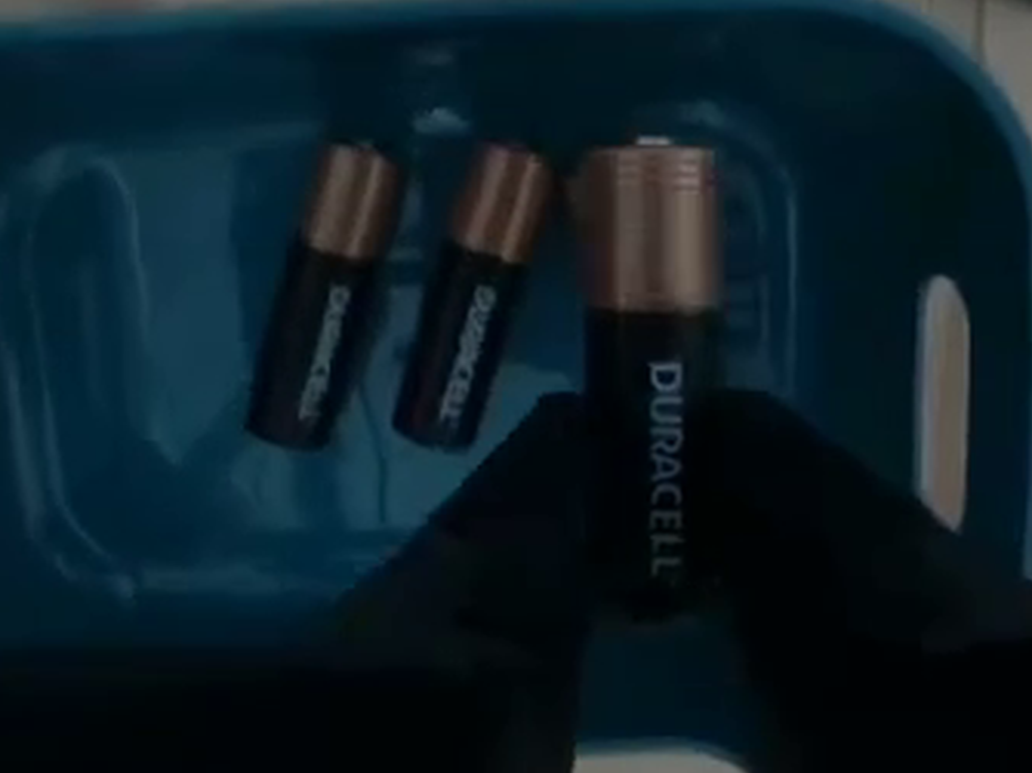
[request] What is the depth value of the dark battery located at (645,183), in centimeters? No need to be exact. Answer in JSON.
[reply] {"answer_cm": 9}
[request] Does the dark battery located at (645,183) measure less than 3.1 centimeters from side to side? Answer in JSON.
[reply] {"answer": true}
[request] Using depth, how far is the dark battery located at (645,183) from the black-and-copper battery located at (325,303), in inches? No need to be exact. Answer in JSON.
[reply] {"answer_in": 3}
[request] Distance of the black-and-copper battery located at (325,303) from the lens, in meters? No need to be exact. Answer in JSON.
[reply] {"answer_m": 0.15}
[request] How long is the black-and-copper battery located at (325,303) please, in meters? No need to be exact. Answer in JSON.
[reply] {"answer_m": 0.05}
